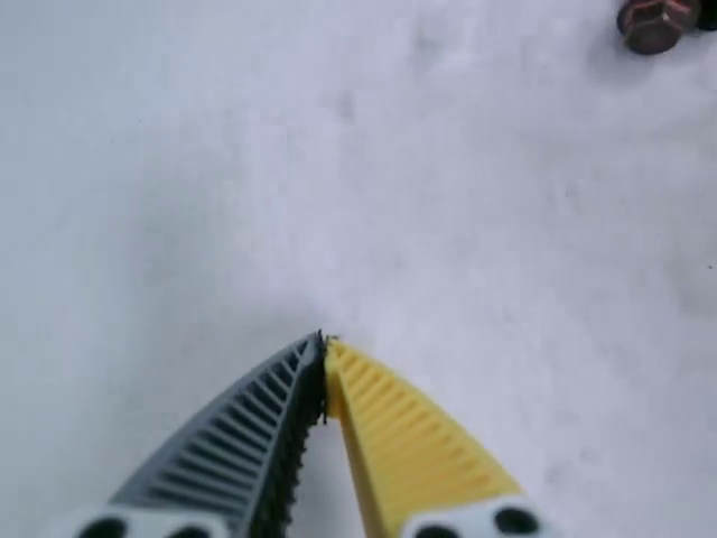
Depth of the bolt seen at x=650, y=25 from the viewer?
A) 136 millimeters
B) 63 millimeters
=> A
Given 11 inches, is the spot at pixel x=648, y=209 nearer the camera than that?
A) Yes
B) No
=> A
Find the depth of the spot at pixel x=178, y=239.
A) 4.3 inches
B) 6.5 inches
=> B
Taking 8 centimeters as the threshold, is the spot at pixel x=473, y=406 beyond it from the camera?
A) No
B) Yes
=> B
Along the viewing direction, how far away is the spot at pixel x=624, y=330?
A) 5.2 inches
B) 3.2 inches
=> A
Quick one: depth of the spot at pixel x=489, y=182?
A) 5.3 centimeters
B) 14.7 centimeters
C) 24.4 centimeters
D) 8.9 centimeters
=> B
